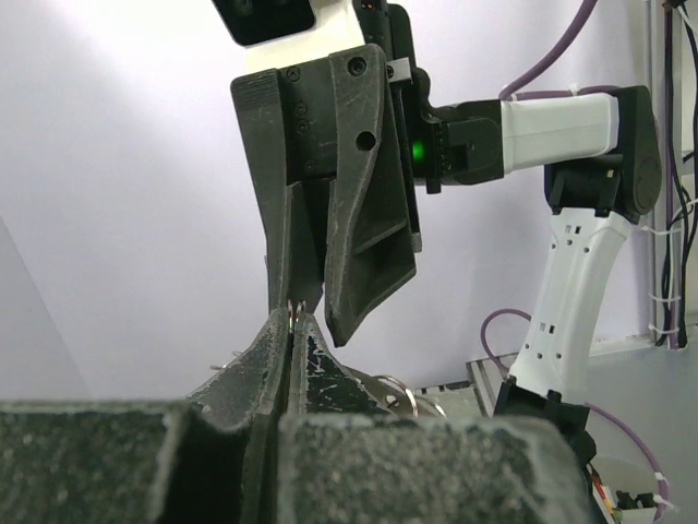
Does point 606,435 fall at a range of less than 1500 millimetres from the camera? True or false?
True

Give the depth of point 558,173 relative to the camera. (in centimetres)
50.2

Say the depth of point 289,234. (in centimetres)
17.2

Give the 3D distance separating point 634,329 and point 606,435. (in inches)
9.5

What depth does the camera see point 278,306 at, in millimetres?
157

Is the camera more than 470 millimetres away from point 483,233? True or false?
True

